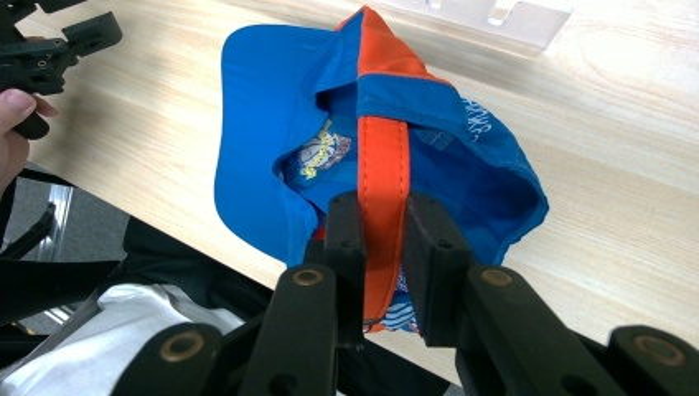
Input: Is the spot at (206, 335) more distant from the camera than 2.6 centimetres? (yes/no)
Output: yes
Input: depth check: the spot at (553, 84) vs the spot at (111, 334), which is farther
Reply in plain English.
Output: The spot at (111, 334) is the more distant one.
Input: From this vantage point, how far off is the spot at (25, 368)? Reply in plain English.
Output: The spot at (25, 368) sits about 32.0 centimetres away.
Input: Which has the larger depth value, the spot at (226, 212) or the spot at (248, 261)? Reply in plain English.
Output: The farther one is the spot at (248, 261).
Input: What is the Euclidean distance between the spot at (581, 226) and the spot at (248, 261)? Reply in plain English.
Output: approx 25.9 centimetres
Input: Is the spot at (581, 226) more distant from the camera than 46 centimetres? (yes/no)
Output: no
